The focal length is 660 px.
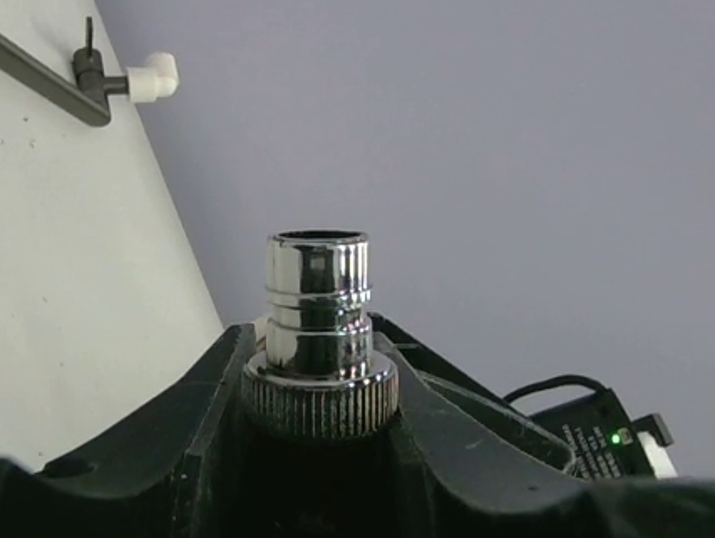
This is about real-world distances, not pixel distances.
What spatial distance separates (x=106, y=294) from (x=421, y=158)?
1.362 feet

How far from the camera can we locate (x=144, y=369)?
1.964ft

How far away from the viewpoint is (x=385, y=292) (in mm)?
832

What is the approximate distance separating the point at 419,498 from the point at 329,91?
2.587 feet

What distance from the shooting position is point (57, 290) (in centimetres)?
51.1

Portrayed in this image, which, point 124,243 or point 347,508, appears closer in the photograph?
point 347,508

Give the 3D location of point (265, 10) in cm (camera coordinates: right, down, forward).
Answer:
(-11.8, -32.8, 82.0)

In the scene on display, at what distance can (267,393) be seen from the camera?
0.097 metres

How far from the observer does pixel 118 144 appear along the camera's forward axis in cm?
71.3

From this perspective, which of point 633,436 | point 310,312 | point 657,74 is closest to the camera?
point 310,312

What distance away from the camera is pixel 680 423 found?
2.624ft

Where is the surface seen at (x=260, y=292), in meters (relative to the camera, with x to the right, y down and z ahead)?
(-0.129, 0.031, 0.854)

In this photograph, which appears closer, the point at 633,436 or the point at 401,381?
the point at 401,381

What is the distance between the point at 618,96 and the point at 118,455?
801 mm

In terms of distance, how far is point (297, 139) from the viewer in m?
0.830

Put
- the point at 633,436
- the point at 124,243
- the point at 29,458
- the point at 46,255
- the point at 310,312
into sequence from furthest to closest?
the point at 124,243 → the point at 46,255 → the point at 29,458 → the point at 633,436 → the point at 310,312

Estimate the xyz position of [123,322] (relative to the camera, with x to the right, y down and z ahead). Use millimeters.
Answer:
(-218, 50, 592)

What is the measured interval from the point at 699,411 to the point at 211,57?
2.412 ft

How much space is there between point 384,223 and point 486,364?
21.5 centimetres

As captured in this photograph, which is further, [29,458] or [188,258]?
[188,258]

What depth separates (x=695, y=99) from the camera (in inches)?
30.01

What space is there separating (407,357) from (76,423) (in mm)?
317

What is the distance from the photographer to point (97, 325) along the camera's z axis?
550 millimetres
